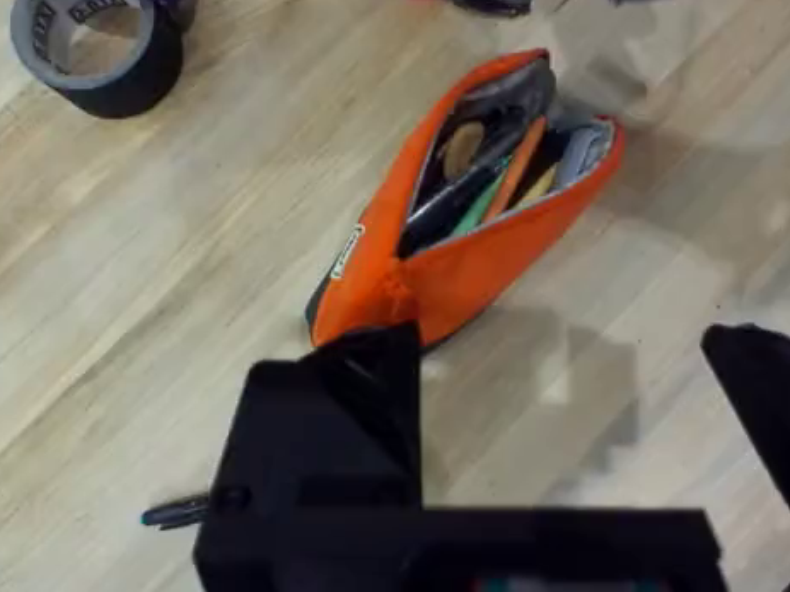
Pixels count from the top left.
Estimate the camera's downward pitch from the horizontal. Approx. 83°
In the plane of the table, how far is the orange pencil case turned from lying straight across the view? Approx. 51°
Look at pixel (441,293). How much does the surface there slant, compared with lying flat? Approx. 54°
